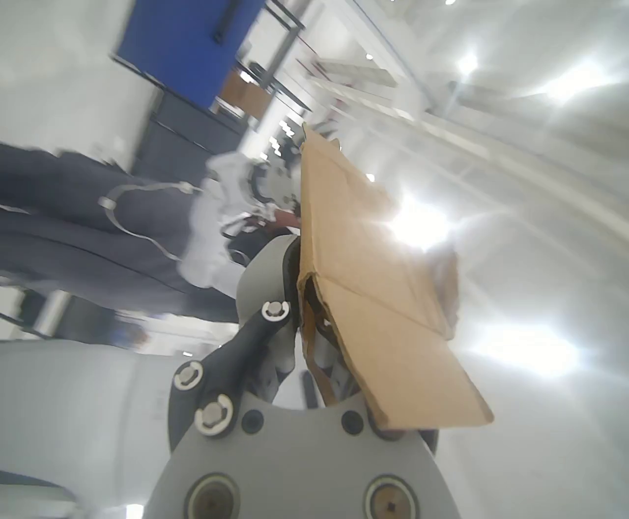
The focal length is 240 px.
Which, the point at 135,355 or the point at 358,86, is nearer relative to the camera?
the point at 135,355

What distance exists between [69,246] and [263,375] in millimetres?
801

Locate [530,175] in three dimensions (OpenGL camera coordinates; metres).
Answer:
(3.598, 1.336, -3.514)

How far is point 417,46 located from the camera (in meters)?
4.64

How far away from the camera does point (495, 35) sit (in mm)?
3783

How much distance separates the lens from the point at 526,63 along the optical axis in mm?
3445

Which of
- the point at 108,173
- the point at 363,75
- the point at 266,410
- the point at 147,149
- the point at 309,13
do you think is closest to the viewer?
the point at 266,410

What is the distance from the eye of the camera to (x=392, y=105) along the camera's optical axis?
5.11 metres

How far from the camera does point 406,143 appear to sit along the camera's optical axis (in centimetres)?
556.2

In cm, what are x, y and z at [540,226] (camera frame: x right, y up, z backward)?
(365.0, 51.4, -342.4)

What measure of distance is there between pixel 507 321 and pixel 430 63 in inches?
212.73

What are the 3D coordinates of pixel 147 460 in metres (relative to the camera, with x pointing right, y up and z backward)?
(-0.204, -0.259, -0.282)

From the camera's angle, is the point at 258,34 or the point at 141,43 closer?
the point at 141,43

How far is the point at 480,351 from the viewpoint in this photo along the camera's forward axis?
3787mm

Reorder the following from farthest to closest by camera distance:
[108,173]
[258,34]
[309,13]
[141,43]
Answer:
1. [309,13]
2. [258,34]
3. [108,173]
4. [141,43]

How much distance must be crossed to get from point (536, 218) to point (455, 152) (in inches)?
83.93

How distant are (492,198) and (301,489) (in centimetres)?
515.8

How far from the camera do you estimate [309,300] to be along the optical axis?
0.306 feet

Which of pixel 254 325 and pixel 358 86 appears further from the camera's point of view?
pixel 358 86

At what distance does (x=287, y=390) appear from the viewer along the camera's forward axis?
389 mm

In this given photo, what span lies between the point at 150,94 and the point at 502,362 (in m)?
6.48

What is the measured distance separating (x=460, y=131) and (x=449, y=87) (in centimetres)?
137.5

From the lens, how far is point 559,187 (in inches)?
124.87
